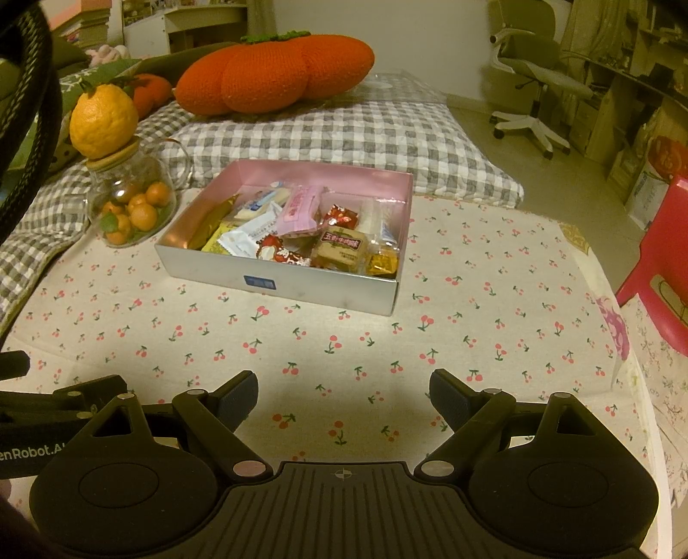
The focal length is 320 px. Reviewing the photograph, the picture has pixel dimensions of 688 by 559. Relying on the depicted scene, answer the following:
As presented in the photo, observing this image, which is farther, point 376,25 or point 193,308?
point 376,25

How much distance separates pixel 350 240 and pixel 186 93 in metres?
0.40

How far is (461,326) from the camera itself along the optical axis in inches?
11.22

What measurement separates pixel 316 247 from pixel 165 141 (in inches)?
14.75

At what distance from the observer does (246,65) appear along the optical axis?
0.37m

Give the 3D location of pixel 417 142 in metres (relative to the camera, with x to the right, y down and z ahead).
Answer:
(0.106, -0.226, 0.420)

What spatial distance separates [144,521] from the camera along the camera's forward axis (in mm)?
36

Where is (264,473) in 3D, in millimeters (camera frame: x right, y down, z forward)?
(-16, 35, 55)

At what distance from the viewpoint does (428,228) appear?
38.0cm

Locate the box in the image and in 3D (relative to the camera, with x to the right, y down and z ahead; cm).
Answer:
(275, 281), at (-6.2, -1.4, 28.7)

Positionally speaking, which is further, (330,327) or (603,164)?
(603,164)

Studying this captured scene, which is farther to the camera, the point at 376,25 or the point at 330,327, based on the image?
the point at 376,25

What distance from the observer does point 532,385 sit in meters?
0.24

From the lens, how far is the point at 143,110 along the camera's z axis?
561 millimetres

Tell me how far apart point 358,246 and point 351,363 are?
0.10 m

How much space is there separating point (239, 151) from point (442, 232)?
311 millimetres

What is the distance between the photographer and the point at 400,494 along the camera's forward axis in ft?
0.16

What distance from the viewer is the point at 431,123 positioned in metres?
0.46
